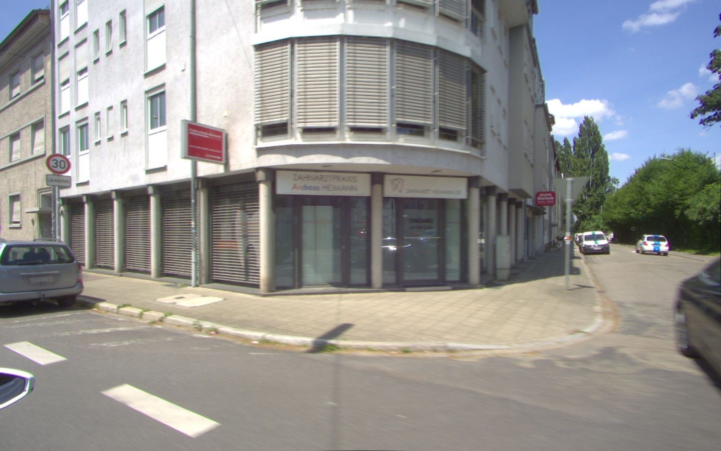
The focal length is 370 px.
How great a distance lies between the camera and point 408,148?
8.04 m

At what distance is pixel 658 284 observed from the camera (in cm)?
1133

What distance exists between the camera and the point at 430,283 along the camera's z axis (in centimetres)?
961

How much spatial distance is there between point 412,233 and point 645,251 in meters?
27.9

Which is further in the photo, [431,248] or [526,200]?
[526,200]

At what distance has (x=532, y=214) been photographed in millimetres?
21131

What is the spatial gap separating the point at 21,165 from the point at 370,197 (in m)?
19.3

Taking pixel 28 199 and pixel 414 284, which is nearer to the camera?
pixel 414 284

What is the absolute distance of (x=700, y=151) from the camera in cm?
3262

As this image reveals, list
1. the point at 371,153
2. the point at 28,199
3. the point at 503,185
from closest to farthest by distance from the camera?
the point at 371,153 < the point at 503,185 < the point at 28,199

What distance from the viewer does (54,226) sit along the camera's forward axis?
54.1 ft

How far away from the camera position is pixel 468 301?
311 inches

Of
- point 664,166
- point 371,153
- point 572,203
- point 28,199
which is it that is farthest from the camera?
point 664,166

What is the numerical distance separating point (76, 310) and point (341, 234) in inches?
228

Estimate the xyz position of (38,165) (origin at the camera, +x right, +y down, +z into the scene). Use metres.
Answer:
(-14.57, -2.91, 16.67)

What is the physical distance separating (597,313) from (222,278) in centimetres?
876

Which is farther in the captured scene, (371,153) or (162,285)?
(162,285)

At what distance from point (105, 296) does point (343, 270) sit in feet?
18.4

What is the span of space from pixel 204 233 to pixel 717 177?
39.1 m

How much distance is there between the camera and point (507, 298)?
8.39 metres

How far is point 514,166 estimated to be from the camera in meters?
13.2

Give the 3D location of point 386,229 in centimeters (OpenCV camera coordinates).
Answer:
(66, -8, 938)

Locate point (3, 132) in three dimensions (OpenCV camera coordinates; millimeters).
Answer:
(-19321, -5205, 19936)
